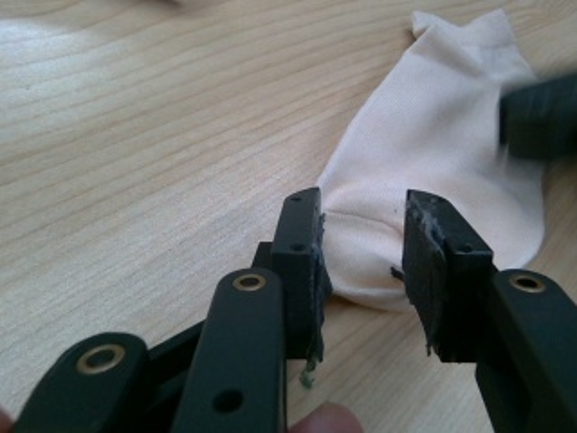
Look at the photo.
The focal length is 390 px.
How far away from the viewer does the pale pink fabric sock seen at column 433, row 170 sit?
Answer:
Roughly 13.9 centimetres.
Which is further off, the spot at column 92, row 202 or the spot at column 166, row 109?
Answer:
The spot at column 166, row 109.
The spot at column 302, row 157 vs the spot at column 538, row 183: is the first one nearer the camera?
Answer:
Yes.
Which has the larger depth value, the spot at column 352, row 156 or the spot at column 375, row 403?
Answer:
The spot at column 352, row 156.
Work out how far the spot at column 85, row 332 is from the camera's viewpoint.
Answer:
Roughly 8.7 centimetres.
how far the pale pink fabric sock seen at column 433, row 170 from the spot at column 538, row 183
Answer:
Roughly 5.9 centimetres.
